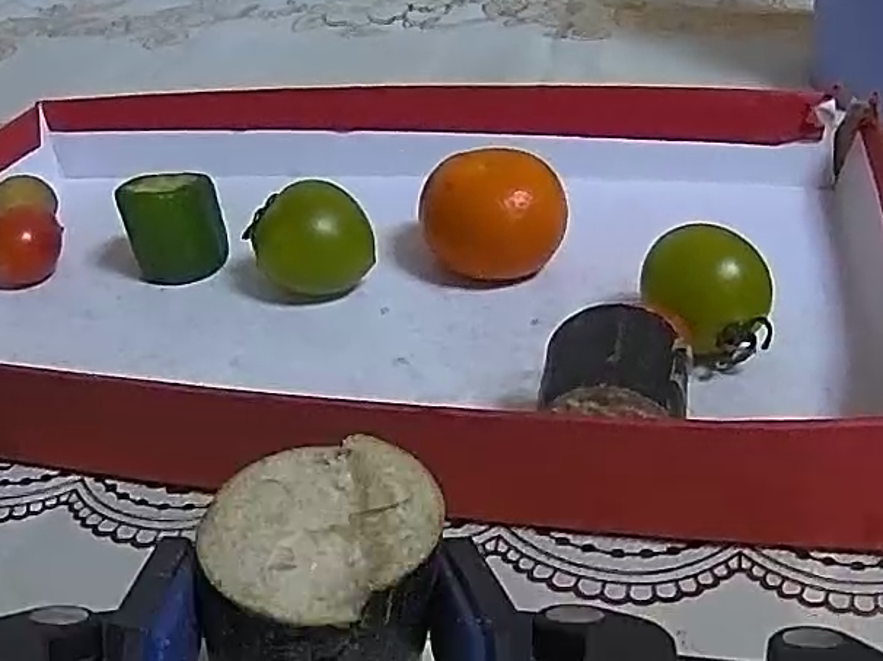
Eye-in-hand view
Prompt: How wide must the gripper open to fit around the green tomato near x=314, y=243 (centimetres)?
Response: ~3.6 cm

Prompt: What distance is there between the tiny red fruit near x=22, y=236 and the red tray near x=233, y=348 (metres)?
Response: ~0.092 m

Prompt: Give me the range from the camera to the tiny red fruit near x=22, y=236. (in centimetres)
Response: ~35.0 cm

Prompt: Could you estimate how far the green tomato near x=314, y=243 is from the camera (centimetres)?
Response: ~31.2 cm

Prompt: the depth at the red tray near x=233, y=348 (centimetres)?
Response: ~30.7 cm

